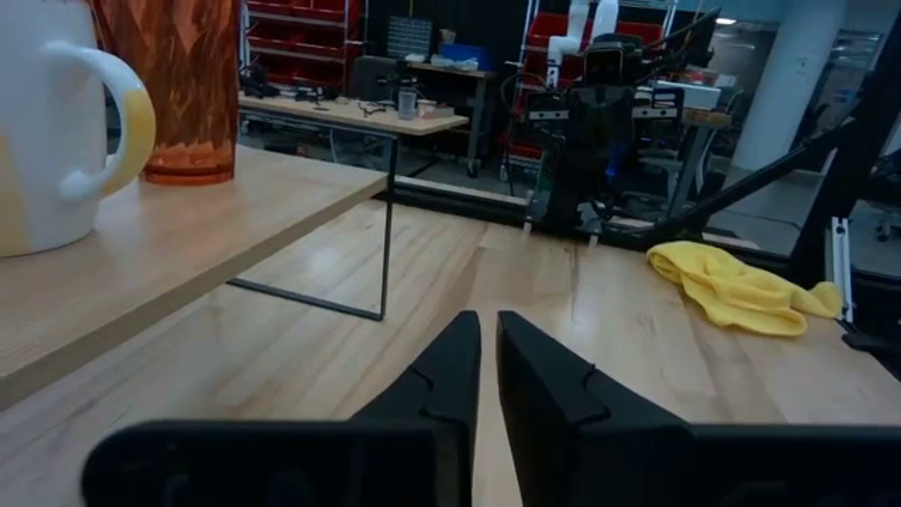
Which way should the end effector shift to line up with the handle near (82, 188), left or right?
left
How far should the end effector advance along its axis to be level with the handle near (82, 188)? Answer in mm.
94 millimeters
